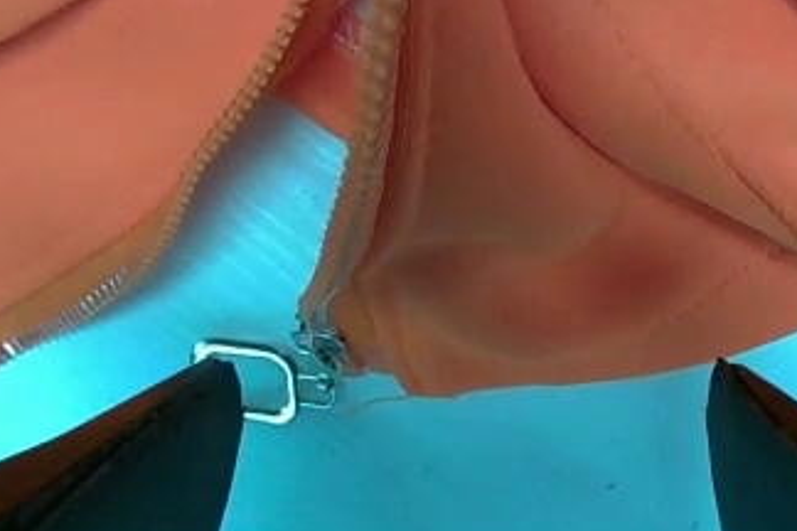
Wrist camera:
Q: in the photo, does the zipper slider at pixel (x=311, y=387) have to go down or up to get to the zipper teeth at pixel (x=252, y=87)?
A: up
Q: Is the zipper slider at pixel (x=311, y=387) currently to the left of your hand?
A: yes
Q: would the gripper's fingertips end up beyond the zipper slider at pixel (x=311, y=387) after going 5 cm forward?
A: yes
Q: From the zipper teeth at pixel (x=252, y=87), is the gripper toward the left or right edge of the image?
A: right
